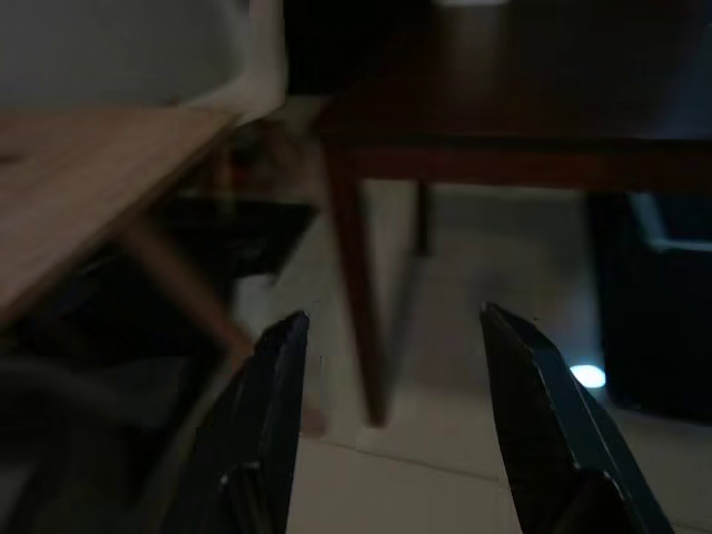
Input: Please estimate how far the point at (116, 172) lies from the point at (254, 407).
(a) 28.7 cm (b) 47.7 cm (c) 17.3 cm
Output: (b) 47.7 cm
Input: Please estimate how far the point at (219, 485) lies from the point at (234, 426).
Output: 1.1 cm
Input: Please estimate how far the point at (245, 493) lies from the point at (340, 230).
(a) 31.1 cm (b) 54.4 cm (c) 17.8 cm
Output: (b) 54.4 cm
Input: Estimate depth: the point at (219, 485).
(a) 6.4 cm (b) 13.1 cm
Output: (a) 6.4 cm
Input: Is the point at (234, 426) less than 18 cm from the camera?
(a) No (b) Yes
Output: (b) Yes
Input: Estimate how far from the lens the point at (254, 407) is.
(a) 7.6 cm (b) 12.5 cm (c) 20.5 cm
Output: (a) 7.6 cm
